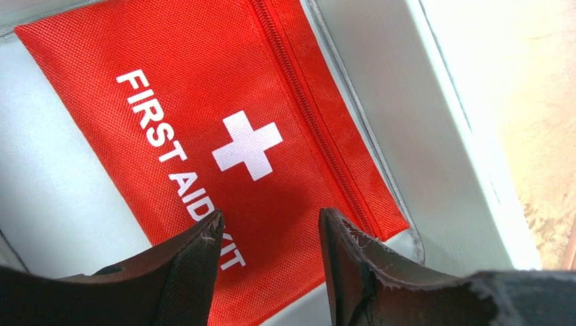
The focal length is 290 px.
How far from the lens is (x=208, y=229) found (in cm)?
11.5

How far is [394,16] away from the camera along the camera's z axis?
126 millimetres

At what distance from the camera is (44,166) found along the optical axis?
0.14m

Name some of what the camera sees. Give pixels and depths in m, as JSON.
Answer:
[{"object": "pouch", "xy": [204, 102], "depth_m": 0.145}]

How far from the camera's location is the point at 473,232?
5.67 inches

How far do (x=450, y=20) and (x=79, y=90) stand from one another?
244 mm

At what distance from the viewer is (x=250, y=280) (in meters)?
0.15

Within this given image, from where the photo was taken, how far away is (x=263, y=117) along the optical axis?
15.2 cm

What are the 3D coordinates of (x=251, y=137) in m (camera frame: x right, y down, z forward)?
(-0.021, -0.015, 0.151)

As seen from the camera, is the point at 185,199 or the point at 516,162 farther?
the point at 516,162

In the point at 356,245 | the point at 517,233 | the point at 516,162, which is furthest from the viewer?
the point at 516,162

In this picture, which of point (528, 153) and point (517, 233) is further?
point (528, 153)

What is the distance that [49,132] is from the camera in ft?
0.47

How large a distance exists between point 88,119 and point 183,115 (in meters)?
0.04

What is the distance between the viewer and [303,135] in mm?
158

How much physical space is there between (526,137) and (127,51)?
0.955ft

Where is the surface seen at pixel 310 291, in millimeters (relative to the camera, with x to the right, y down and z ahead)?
(10, 72, 167)

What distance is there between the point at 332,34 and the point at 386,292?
14.8 centimetres
